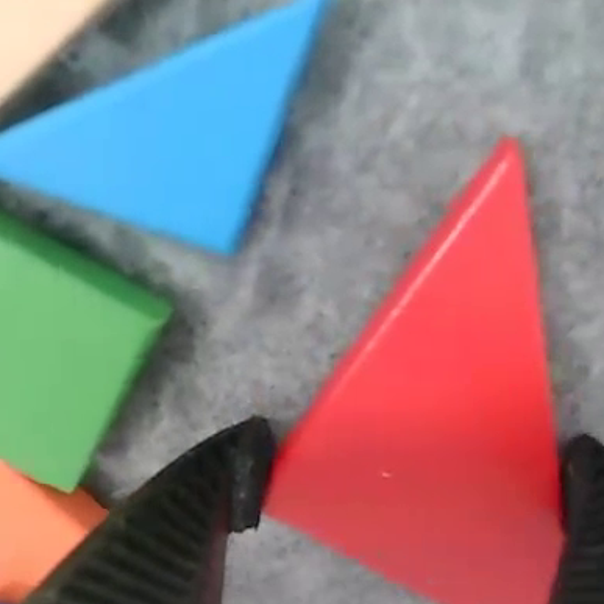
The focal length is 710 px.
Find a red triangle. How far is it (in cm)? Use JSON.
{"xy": [459, 411], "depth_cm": 10.6}
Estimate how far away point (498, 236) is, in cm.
9.3
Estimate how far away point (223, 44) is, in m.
0.081
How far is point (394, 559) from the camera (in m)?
0.120
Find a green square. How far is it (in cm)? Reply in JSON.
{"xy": [5, 336], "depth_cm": 10.1}
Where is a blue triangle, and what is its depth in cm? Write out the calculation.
Pixel: (170, 133)
Endpoints: (139, 71), (221, 251)
Apparent size = √((221 - 139)² + (251 - 71)²) = 198 px
Actual size ≈ 2.3 cm
Distance from the camera = focal length × actual size / apparent size = 710 × 2.3 / 198 = 8.2 cm
